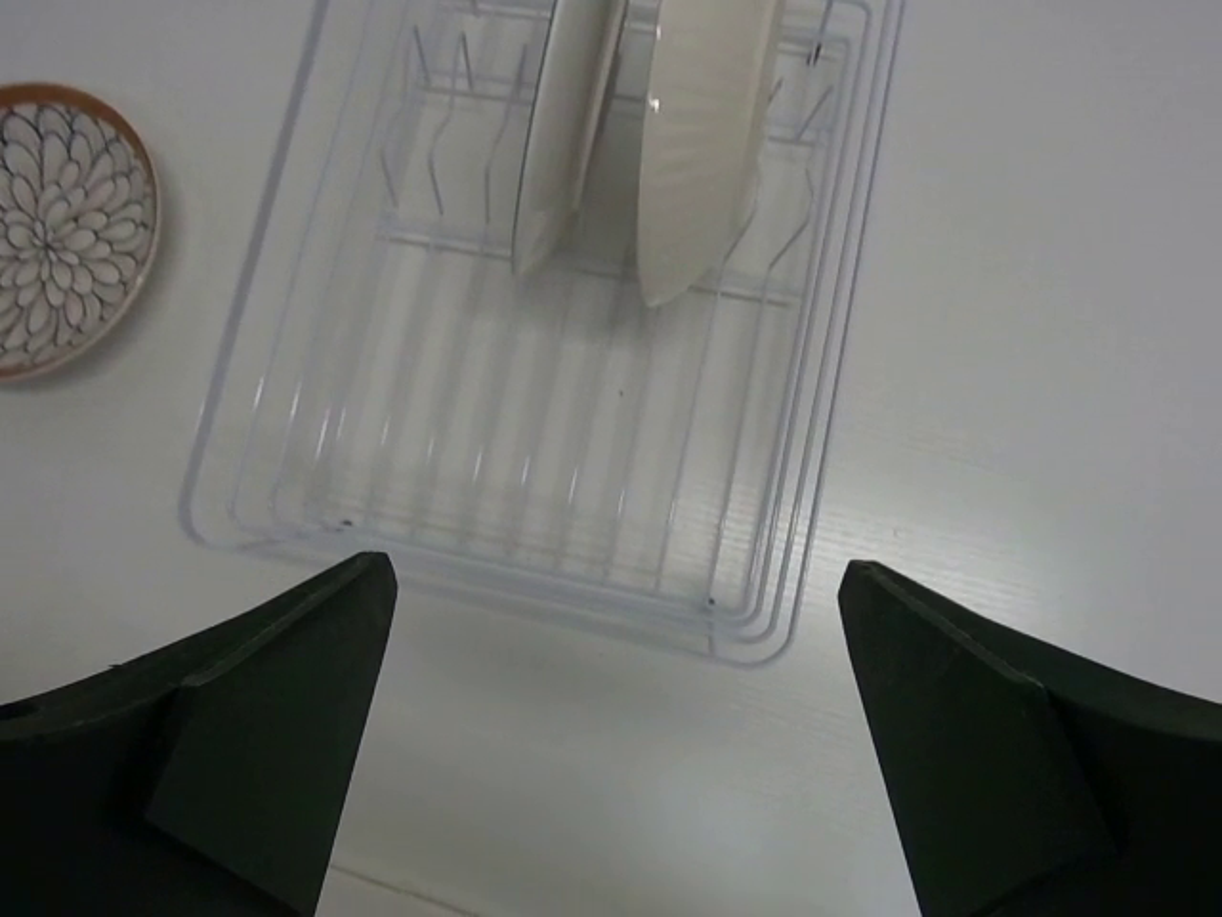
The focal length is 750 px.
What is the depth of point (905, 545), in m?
0.441
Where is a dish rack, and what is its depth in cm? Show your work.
Location: (566, 453)
Endpoints: (255, 237), (842, 337)
Apparent size = sqrt((842 - 255)^2 + (337 - 237)^2) = 595 px
Real size ≈ 39.4 cm
Distance from the camera = focal length * real size / apparent size = 750 * 39.4 / 595 = 49.7 cm
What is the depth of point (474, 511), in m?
0.467
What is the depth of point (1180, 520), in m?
0.430
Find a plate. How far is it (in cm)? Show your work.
Location: (79, 182)
Endpoints: (79, 90), (79, 354)
Apparent size = 354 - 90 = 264 px
Real size ≈ 17.7 cm
Distance from the camera = focal length * real size / apparent size = 750 * 17.7 / 264 = 50.3 cm
